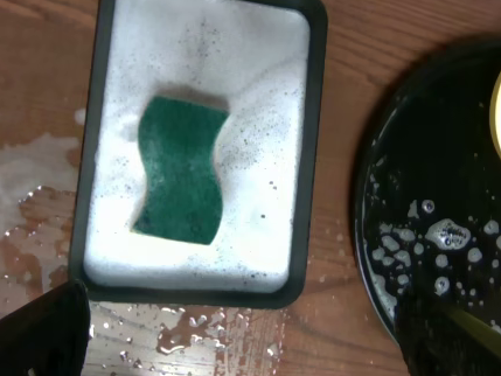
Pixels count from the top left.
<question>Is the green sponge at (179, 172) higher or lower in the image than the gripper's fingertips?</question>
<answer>higher</answer>
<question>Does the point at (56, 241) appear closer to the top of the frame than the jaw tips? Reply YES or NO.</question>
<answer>YES</answer>
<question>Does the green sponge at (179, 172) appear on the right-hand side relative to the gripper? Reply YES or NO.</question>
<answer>NO</answer>
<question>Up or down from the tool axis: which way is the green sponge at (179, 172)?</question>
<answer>down</answer>
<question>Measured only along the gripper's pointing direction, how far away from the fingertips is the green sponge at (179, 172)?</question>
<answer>20 cm</answer>
